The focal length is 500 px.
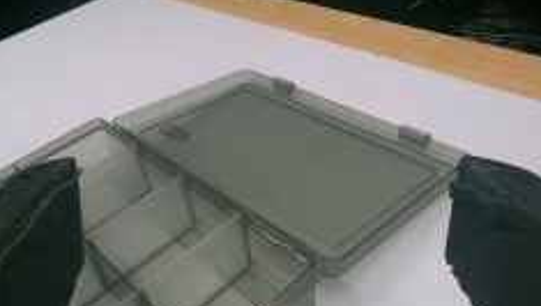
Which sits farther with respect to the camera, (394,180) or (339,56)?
(339,56)

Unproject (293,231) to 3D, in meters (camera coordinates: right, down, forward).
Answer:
(0.012, 0.044, 0.285)

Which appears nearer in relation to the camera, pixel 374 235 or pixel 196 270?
pixel 196 270

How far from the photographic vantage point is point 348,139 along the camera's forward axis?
1.167 ft

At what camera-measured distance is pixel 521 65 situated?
1.462 feet

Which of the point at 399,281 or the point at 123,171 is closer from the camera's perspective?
the point at 399,281

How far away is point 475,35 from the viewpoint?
187.5 centimetres

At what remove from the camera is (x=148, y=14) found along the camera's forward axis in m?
0.584

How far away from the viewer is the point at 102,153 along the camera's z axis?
0.326 meters

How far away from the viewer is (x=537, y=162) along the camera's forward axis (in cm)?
32.2

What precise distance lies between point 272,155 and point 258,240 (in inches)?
4.19

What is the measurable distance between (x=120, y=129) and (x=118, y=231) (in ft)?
0.271

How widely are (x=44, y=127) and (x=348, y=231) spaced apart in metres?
0.273

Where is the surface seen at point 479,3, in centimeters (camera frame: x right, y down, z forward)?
(78.9, -56.8, 197.9)

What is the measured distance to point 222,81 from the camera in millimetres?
437

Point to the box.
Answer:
(196, 233)

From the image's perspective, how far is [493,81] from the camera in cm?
43.0

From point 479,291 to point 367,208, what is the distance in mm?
212
